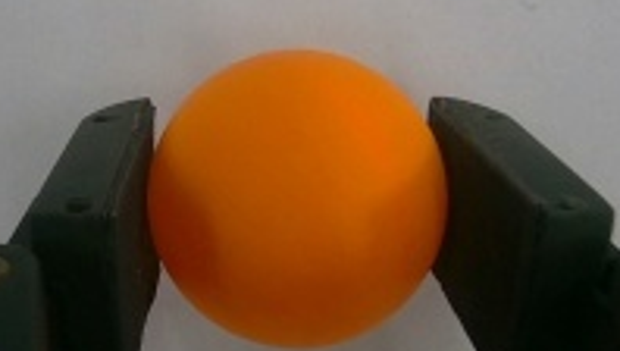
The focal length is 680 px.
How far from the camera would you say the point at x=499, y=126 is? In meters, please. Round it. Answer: 0.10 m.
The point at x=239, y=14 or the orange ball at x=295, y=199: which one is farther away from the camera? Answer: Looks like the point at x=239, y=14.
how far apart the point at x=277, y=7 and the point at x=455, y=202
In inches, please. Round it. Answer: My estimate is 2 in.
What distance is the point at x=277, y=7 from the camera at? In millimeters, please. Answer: Estimated at 117 mm.
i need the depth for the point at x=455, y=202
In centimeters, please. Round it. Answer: 10 cm, roughly.
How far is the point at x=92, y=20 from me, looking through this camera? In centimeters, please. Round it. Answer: Its depth is about 11 cm.
